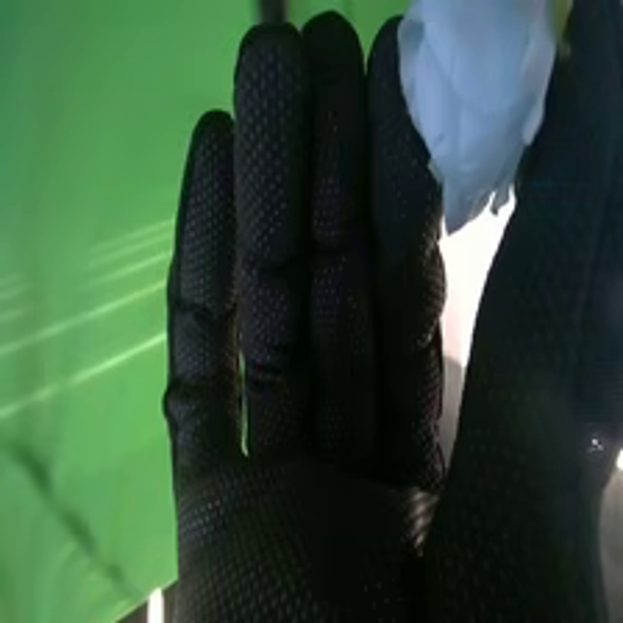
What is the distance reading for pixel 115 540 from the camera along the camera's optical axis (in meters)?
1.16

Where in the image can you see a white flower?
(479, 98)

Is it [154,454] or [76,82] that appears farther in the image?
[154,454]

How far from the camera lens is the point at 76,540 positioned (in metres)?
1.08

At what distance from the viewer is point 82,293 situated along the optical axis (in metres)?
1.01

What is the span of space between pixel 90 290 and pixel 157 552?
63.5 centimetres

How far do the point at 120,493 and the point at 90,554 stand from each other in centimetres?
14.7

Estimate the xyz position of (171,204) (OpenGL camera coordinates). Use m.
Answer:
(-0.508, 0.209, -1.107)

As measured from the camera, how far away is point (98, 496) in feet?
3.63

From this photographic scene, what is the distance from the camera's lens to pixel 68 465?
1.04m

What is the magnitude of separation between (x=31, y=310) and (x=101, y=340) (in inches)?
7.29

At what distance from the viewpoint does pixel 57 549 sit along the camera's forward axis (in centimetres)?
105.6

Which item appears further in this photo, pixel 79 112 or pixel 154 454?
pixel 154 454

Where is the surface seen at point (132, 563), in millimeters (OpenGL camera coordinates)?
(-705, -551, -1202)

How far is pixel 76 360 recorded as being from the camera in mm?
1024

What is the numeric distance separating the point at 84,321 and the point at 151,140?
15.75 inches

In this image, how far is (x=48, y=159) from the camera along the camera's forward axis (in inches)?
36.33
